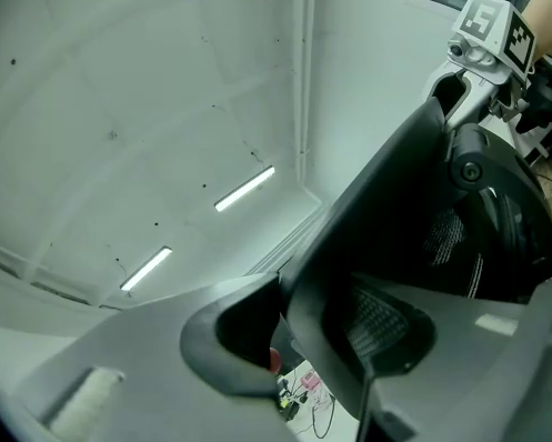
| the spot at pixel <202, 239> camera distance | 3.29 meters |
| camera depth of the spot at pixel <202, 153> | 2.21 meters |
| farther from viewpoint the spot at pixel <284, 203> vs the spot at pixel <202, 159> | the spot at pixel <284, 203> |
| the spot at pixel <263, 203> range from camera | 3.56 meters |
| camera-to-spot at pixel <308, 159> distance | 3.26 meters |
